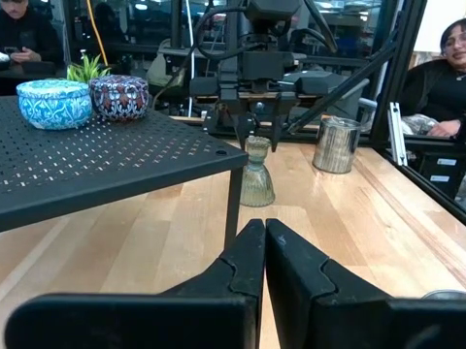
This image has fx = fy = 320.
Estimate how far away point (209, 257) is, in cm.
35.3
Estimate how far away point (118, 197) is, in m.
0.205
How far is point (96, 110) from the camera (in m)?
0.342
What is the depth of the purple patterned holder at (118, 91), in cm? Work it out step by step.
Real size ≈ 4.7 cm
Edges: (118, 76), (118, 120)
Size in pixels = 120 - 76 = 44 px
Distance from the camera = focal length × real size / size in pixels = 320 × 4.7 / 44 = 34.2 cm
